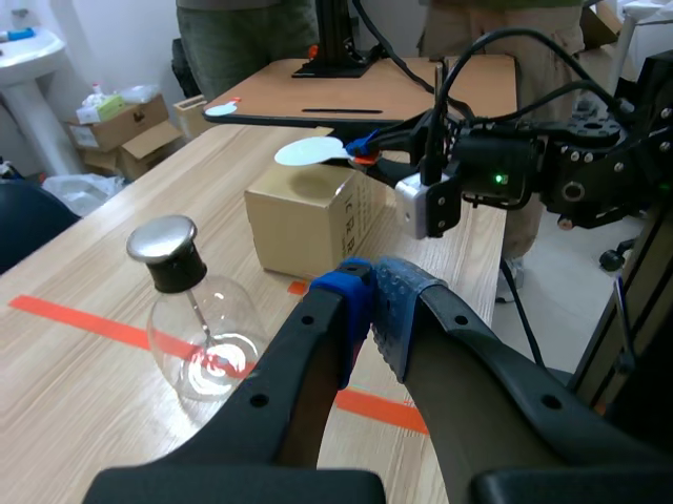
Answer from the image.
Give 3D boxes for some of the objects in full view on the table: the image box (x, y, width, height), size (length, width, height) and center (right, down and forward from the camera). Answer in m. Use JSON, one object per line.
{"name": "glass bottle", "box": [127, 215, 141, 187], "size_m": [0.080, 0.060, 0.154], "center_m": [-0.107, 0.055, 0.328]}

